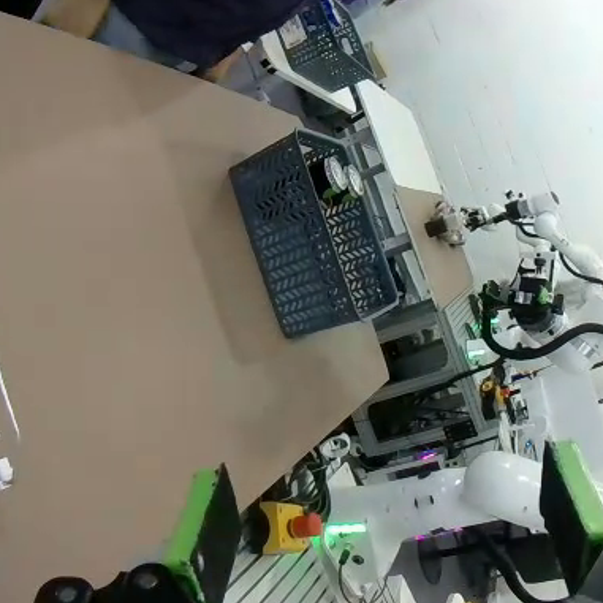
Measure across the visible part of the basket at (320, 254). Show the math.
Real size ≈ 27.6 cm
Edge pixels: (280, 142), (344, 324)
Apparent size = √((344 − 280)² + (324 − 142)²) = 193 px
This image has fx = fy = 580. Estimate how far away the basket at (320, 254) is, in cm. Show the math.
Depth = focal length × real size ÷ apparent size = 580 × 27.6 ÷ 193 = 82.9 cm
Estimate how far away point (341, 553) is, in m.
0.95
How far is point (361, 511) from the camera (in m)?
0.97
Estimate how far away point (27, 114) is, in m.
0.49
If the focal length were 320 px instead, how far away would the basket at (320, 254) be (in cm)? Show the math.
Depth = focal length × real size ÷ apparent size = 320 × 27.6 ÷ 193 = 45.8 cm
